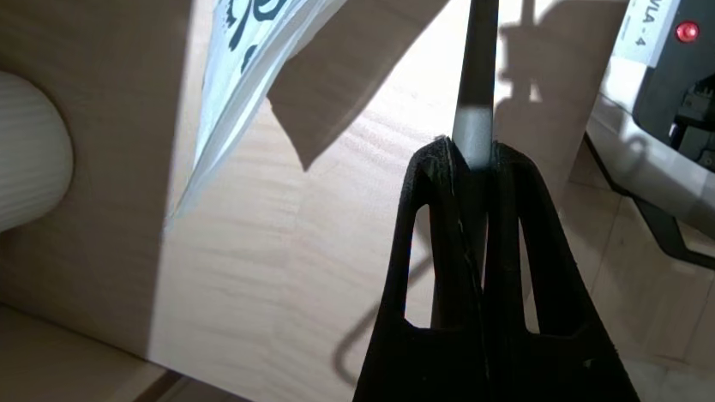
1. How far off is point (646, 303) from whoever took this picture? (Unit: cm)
Point (646, 303) lies at roughly 101.5 cm from the camera.
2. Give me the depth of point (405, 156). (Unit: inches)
Measured from the camera, point (405, 156) is 10.9 in away.
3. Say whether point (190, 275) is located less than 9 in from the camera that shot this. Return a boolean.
false
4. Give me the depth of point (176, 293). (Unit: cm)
Point (176, 293) appears at a camera distance of 34.4 cm.
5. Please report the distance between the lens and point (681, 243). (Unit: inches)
The camera sees point (681, 243) at a depth of 29.1 in.
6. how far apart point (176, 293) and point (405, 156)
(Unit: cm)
Between point (176, 293) and point (405, 156), the distance is 16.4 cm.
